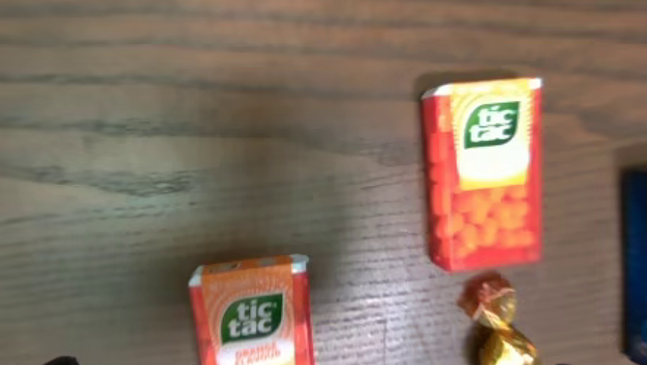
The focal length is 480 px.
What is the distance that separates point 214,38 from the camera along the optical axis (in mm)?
162

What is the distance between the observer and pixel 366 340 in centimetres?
17.5

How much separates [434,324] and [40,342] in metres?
0.14

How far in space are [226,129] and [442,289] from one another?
10.0 centimetres

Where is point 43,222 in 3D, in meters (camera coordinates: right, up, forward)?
(-0.093, -0.013, 0.153)

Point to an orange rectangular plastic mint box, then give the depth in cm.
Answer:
(256, 354), 15.3 cm

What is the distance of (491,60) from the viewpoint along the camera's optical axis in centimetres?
18.0

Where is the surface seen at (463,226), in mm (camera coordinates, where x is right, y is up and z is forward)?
(49, -16, 169)

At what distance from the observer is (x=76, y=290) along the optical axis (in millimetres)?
155

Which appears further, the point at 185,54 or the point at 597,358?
the point at 597,358

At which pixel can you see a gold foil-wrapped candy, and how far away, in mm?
(502, 361), 171 mm

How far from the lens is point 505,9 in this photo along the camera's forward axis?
0.18 meters

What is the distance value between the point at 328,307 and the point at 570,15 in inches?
5.55

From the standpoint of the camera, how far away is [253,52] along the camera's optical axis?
0.16m

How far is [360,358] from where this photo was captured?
0.17 m

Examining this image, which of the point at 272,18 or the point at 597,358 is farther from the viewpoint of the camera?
the point at 597,358

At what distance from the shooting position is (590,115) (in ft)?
0.62

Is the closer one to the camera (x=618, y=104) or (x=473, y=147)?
(x=473, y=147)

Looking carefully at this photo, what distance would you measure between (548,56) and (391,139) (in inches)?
2.68
